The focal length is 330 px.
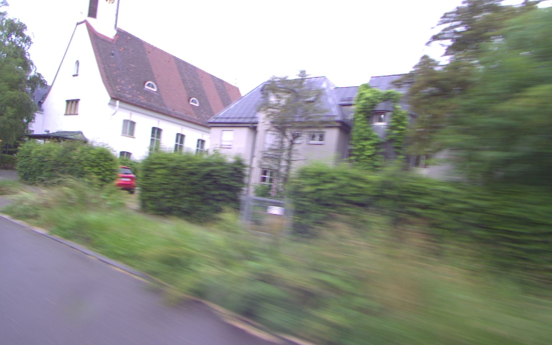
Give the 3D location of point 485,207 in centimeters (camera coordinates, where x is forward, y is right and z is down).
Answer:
(596, 386, 62)

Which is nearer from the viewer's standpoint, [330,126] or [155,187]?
[155,187]

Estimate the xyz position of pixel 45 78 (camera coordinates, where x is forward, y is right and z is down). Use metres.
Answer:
(34.05, -23.64, -9.25)

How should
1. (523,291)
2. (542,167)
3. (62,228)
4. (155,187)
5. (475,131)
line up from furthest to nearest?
(155,187)
(475,131)
(62,228)
(523,291)
(542,167)

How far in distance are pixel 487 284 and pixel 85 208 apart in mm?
9276

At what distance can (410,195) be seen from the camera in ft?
22.2

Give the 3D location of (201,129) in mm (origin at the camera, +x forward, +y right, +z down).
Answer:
(33133, -7506, -4195)

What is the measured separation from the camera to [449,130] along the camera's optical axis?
794cm

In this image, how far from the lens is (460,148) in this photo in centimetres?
693

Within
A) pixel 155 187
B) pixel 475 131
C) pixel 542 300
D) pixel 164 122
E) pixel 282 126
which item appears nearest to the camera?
pixel 542 300

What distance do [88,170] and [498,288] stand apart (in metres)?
15.1

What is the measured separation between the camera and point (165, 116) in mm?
29547

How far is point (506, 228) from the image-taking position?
226 inches

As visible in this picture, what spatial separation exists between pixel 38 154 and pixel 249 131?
41.0ft

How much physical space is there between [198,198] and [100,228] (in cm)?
400

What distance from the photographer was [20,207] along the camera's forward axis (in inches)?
325

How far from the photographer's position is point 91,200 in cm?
851

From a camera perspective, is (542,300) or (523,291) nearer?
(542,300)

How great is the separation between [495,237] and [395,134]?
12.0 m

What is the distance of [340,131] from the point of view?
19822mm

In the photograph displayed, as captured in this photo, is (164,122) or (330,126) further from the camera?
(164,122)

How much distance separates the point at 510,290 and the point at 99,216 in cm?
810

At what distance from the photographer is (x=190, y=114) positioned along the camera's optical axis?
32786 millimetres
